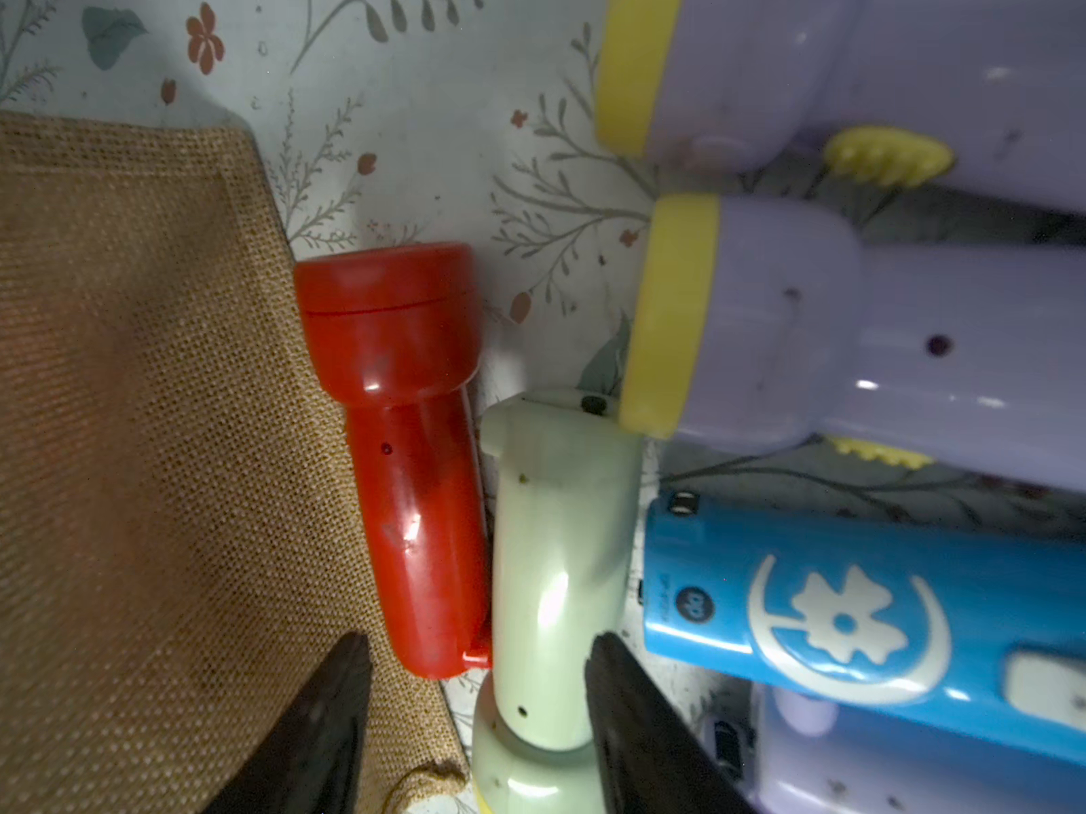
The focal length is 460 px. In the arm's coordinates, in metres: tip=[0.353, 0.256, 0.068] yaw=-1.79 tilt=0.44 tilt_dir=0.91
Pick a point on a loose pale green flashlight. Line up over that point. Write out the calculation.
Loose pale green flashlight: at (558, 535)
Spot straight below the gripper: (523, 589)
Offset right in the picture ≈ 0.009 m
Offset up in the picture ≈ 0.016 m
Picture right, in the arm's axes = (cos(yaw), sin(yaw)) = (cos(-1.79), sin(-1.79)) = (-0.217, -0.976)
Picture up, in the arm's axes = (-sin(yaw), cos(yaw)) = (0.976, -0.217)
Move = offset right * picture right + offset up * picture up = 0.009 * (-0.217, -0.976) + 0.016 * (0.976, -0.217) = (0.014, -0.012) m
Target = tip + move = (0.353, 0.256) + (0.014, -0.012) = (0.367, 0.244) m
Length of the move = sqrt(0.014^2 + (-0.012)^2) = 0.018 m
Lined up to begin with (within 0.02 m)? 0.018 < 0.02, so yes
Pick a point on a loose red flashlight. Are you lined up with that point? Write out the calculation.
Loose red flashlight: at (402, 422)
Spot straight below the gripper: (523, 589)
Offset right in the picture ≈ -0.031 m
Offset up in the picture ≈ 0.039 m
Picture right, in the arm's axes = (cos(yaw), sin(yaw)) = (cos(-1.79), sin(-1.79)) = (-0.217, -0.976)
Picture up, in the arm's axes = (-sin(yaw), cos(yaw)) = (0.976, -0.217)
Move = offset right * picture right + offset up * picture up = -0.031 * (-0.217, -0.976) + 0.039 * (0.976, -0.217) = (0.045, 0.022) m
Target = tip + move = (0.353, 0.256) + (0.045, 0.022) = (0.398, 0.278) m
Length of the move = sqrt(0.045^2 + 0.022^2) = 0.050 m
Lined up (within 0.02 m)? 0.050 >= 0.02, so no
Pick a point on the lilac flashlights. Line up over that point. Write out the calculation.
Lilac flashlights: at (909, 337)
Spot straight below the gripper: (523, 589)
Offset right in the picture ≈ 0.062 m
Offset up in the picture ≈ 0.065 m
Picture right, in the arm's axes = (cos(yaw), sin(yaw)) = (cos(-1.79), sin(-1.79)) = (-0.217, -0.976)
Picture up, in the arm's axes = (-sin(yaw), cos(yaw)) = (0.976, -0.217)
Move = offset right * picture right + offset up * picture up = 0.062 * (-0.217, -0.976) + 0.065 * (0.976, -0.217) = (0.050, -0.075) m
Target = tip + move = (0.353, 0.256) + (0.050, -0.075) = (0.403, 0.181) m
Length of the move = sqrt(0.050^2 + (-0.075)^2) = 0.090 m
Lined up to begin with (within 0.02 m)? 0.090 >= 0.02, so no
